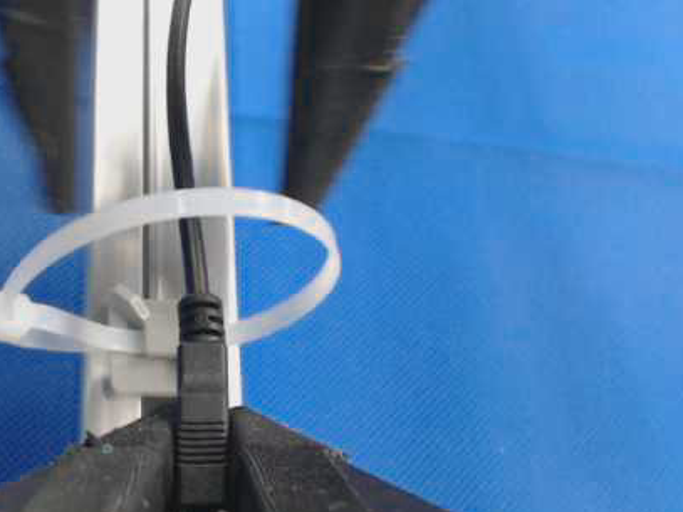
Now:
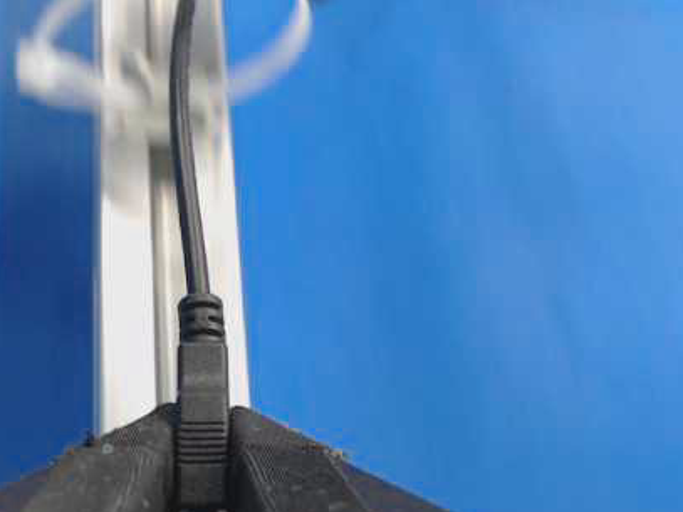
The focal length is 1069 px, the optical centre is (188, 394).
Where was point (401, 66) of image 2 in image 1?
[449, 274]
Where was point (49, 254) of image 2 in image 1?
out of view
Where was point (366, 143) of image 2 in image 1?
[407, 377]
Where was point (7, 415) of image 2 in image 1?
out of view
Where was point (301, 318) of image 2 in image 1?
out of view
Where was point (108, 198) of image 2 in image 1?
hidden
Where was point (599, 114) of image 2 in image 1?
[680, 334]
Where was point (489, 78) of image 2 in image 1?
[551, 288]
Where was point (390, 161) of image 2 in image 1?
[435, 402]
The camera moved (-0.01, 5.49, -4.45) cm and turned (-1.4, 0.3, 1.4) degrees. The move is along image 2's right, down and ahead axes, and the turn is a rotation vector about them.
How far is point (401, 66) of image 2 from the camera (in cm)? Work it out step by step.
In image 1: (449, 274)
Lens distortion: small
Without the rotation = (449, 274) rotated by (1.4, -0.3, -1.4) degrees = (441, 241)
Parallax in y = 241 - 66 = 175 px
Pixels from centre = 241 - 394 = -153 px
Depth = (focal length * move down - pixels from centre * move ahead) / parallax = (1069 * 5.49 - (-153) * (-4.45)) / 175 = (5868.81 - 680.85) / 175 = 5187.96 / 175 = 29.6 cm
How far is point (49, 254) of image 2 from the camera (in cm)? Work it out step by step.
In image 1: out of view, so can't triangulate
Depth by eye ~ 24.7 cm
